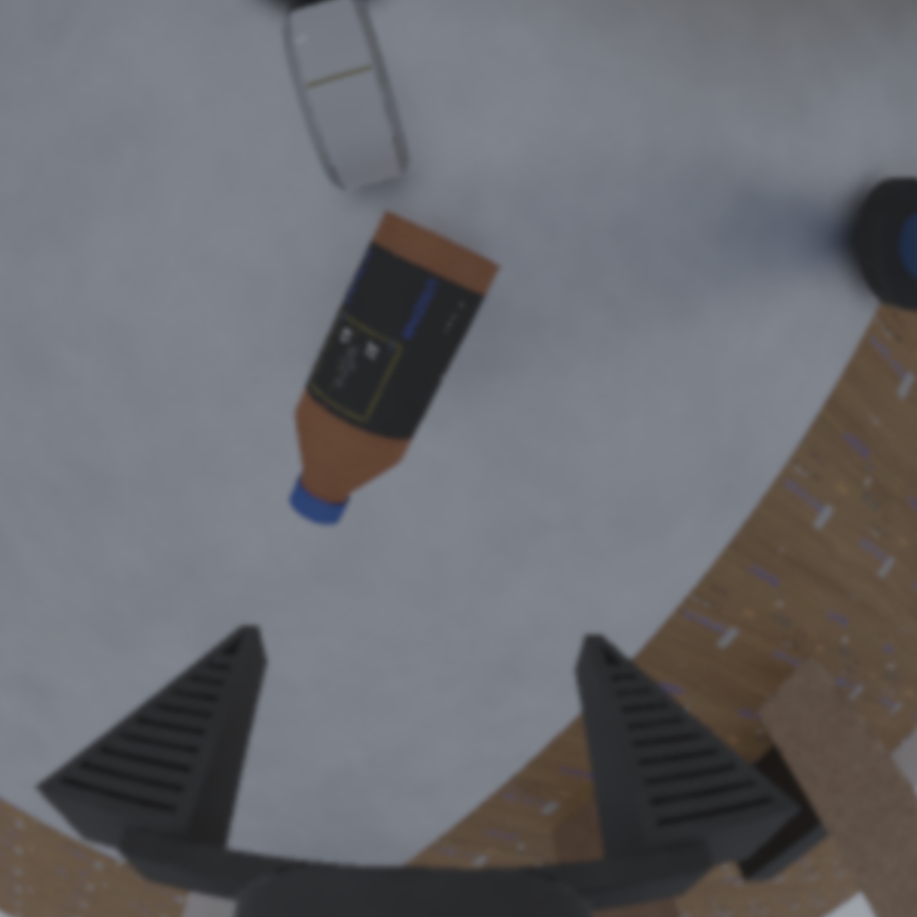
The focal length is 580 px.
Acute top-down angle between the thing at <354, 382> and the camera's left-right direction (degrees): 63
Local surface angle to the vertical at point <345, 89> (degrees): 77
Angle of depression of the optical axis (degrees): 67
